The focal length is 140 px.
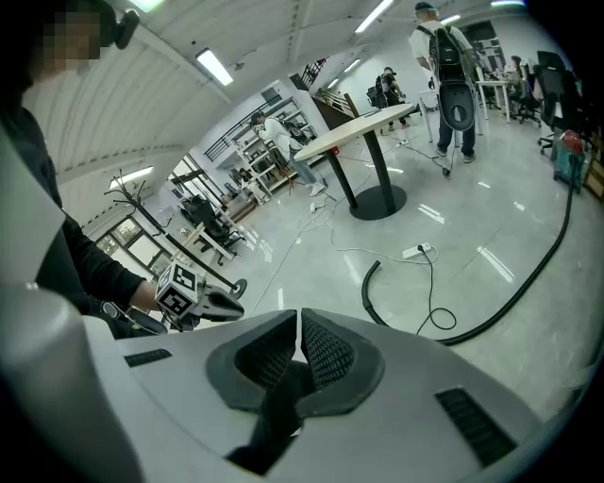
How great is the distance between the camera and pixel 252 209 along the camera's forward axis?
4.293 metres

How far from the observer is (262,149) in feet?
11.856

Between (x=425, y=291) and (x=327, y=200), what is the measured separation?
164.0 cm

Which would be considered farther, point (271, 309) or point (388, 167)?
point (388, 167)

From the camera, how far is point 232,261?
2.406 m

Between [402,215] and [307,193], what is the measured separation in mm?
1839

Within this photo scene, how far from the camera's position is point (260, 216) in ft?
10.812

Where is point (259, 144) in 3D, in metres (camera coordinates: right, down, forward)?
(-1.124, -2.624, 3.531)

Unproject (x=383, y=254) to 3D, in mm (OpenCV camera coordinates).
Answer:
(613, 117, 947)

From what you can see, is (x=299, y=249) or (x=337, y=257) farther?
(x=299, y=249)

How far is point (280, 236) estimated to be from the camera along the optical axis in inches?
79.96

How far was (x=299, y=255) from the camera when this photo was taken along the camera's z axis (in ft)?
4.922

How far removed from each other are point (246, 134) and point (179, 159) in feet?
8.692

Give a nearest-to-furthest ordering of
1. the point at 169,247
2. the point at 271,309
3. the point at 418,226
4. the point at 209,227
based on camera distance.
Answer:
the point at 418,226, the point at 271,309, the point at 209,227, the point at 169,247

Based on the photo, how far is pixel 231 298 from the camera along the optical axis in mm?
344

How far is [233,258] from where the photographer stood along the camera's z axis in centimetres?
246.5

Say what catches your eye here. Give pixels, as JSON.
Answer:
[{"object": "vacuum cleaner", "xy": [568, 152]}]

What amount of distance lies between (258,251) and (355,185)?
5.622ft
